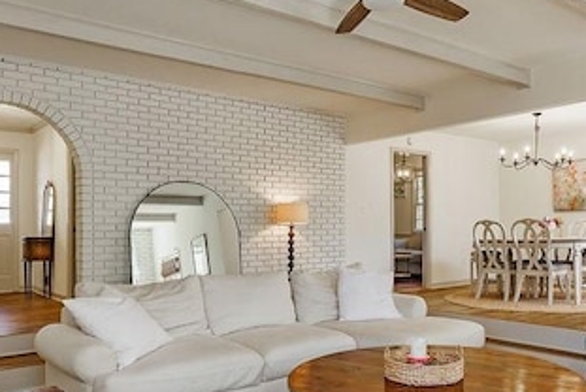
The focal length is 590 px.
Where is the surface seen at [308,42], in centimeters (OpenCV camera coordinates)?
(13, -115, 453)

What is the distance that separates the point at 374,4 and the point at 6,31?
271cm

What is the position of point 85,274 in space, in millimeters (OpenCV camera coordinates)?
(-1775, 688, 5170)

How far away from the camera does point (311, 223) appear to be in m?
6.84

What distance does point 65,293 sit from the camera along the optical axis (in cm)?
708

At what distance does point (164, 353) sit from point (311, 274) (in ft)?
5.22

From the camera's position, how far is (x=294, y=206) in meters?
6.13

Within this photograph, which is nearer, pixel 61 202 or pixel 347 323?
pixel 347 323

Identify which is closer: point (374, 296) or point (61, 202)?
point (374, 296)

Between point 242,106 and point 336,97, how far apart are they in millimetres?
990

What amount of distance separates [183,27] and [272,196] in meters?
2.59

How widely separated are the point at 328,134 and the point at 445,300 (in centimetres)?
252

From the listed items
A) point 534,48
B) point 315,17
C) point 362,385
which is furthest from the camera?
point 534,48

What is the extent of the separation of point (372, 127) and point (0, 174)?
5139 millimetres

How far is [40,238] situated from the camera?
755cm

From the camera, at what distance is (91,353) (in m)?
3.07

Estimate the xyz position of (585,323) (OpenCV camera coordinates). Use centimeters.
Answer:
(280, 122, 534)

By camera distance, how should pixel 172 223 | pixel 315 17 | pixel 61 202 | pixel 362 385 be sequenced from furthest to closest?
pixel 61 202
pixel 172 223
pixel 315 17
pixel 362 385

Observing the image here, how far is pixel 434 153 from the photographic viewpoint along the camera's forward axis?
8733 mm

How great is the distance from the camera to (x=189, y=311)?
3.87 m

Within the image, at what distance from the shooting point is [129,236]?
5376 millimetres

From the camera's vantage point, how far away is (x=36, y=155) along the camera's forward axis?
8.40 m

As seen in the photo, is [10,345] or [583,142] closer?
[10,345]
